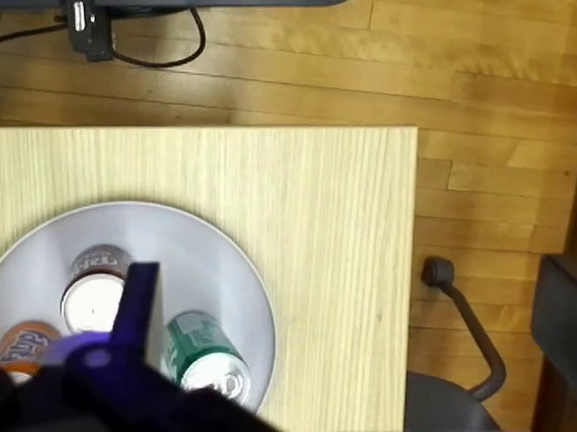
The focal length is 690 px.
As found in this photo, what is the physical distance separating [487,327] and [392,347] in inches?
36.04

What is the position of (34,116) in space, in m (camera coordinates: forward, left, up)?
(1.202, 0.454, 0.179)

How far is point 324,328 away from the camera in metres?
0.641

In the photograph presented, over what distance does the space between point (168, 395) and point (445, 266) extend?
52.99 inches

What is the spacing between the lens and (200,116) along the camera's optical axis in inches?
50.15

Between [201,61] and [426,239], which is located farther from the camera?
[426,239]

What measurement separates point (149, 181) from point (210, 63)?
0.727m

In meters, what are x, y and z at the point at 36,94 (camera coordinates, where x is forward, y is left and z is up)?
(1.195, 0.448, 0.217)

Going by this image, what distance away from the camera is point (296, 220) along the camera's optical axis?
61.4 cm

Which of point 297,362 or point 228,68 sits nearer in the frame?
point 297,362

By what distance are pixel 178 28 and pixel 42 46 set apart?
24.2 centimetres

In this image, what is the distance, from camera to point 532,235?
1496mm

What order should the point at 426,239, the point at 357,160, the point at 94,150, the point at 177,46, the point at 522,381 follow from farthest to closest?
the point at 522,381 > the point at 426,239 > the point at 177,46 > the point at 357,160 > the point at 94,150

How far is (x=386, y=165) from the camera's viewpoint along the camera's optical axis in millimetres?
624

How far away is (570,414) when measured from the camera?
1.467m

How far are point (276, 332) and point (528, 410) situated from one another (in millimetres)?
1141

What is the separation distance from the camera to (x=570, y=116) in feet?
4.784

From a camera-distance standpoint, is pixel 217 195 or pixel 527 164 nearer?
pixel 217 195

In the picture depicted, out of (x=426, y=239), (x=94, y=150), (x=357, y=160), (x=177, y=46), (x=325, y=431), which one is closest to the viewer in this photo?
(x=94, y=150)

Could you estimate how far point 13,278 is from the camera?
0.557m

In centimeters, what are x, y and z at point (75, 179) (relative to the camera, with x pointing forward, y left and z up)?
(56.0, 17.7, 3.0)

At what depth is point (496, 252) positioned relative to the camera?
4.864 ft

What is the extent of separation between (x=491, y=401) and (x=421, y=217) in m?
0.447
